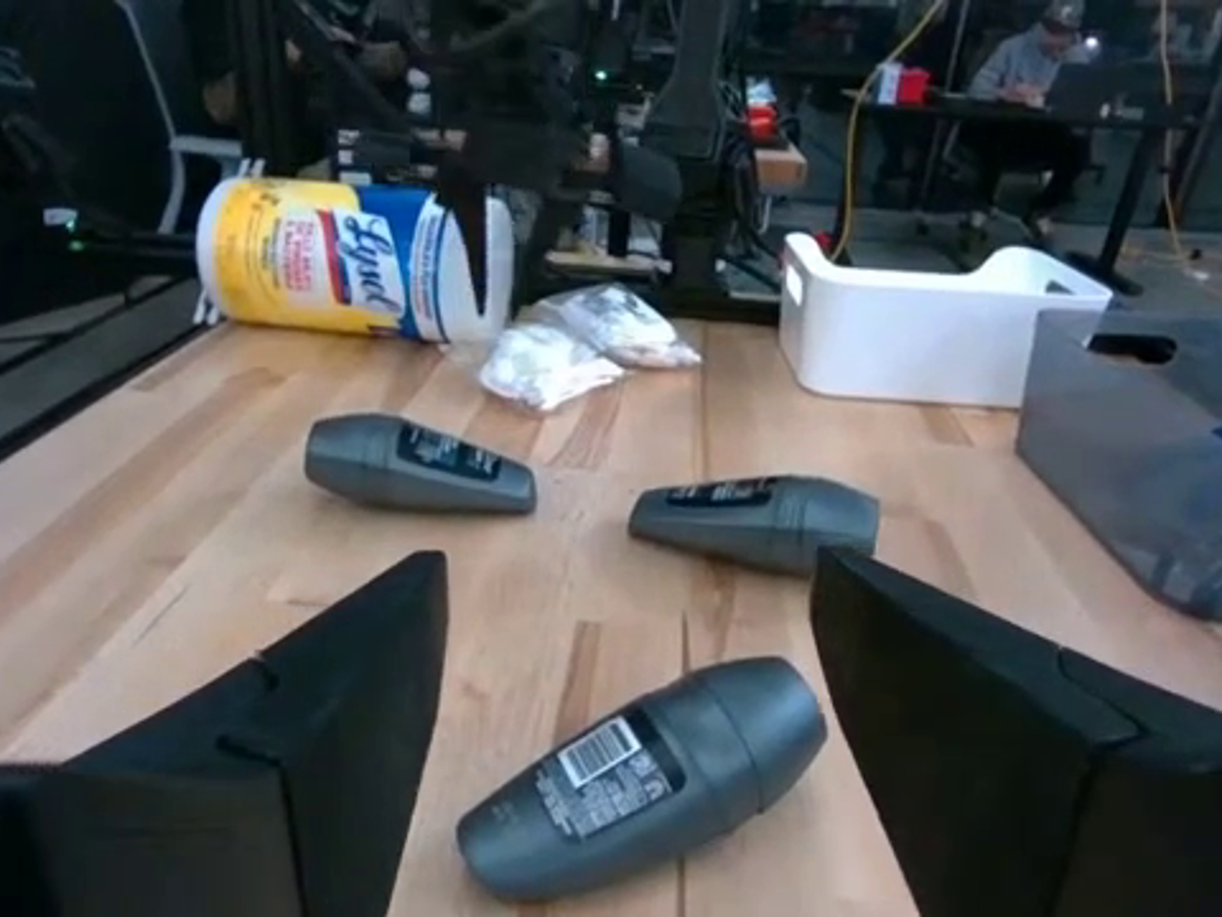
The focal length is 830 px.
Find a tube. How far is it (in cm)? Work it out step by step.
Location: (645, 750)
Edges: (608, 716), (678, 858)
Apparent span = √((678 − 608)² + (858 − 716)²) = 158 px
Physical span ≈ 4.3 cm
Depth = focal length × physical span ÷ apparent span = 830 × 4.3 ÷ 158 = 22.6 cm
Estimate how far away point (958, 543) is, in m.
0.405
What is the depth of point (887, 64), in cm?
346.8
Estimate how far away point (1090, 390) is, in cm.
41.4
